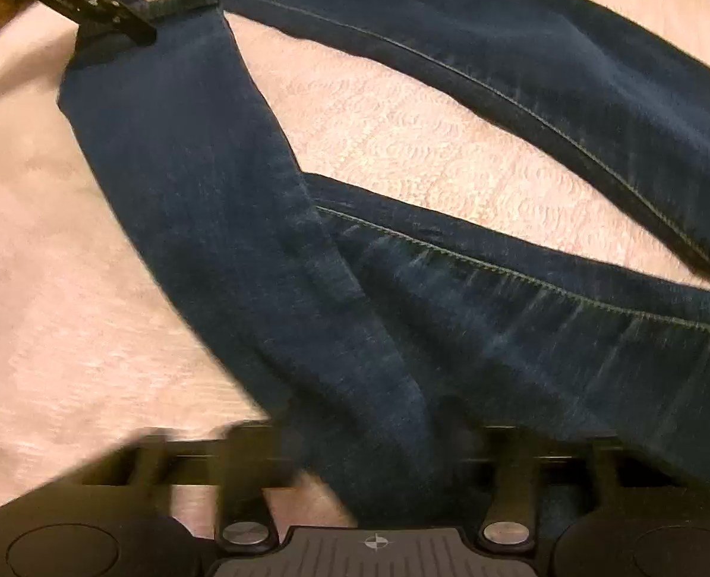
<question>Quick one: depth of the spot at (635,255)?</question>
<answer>That's 18 cm.</answer>
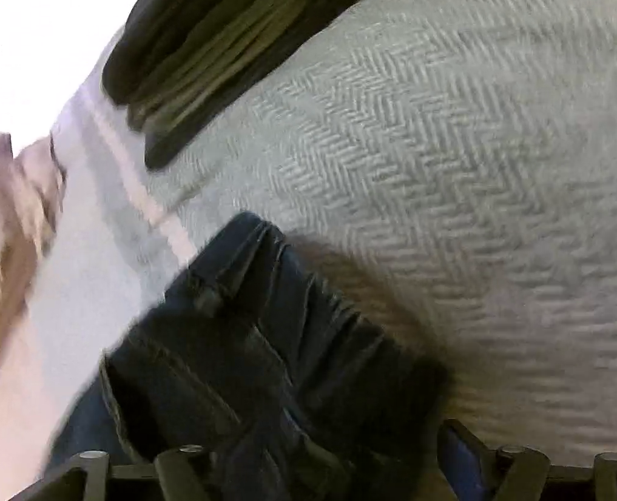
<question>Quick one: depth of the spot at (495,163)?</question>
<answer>That's 18 cm.</answer>
